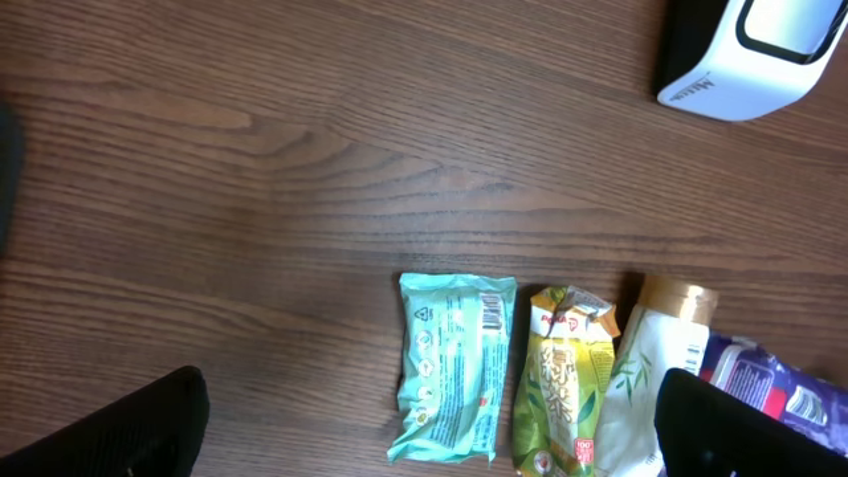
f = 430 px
Question: Which way is the mint-green packet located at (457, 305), left or right of the gripper jaws?
Answer: right

Question: The barcode located at (493, 306), left or right of the fingertips, and how much in millimetres?
Answer: right by 46

Question: How far is it, along the gripper's heading, from the fingertips to the barcode located at (493, 306) in millimetres?
Answer: 174

Question: Distance from the jaw tips to the mint-green packet along the approach axis in millimetres?
Answer: 170

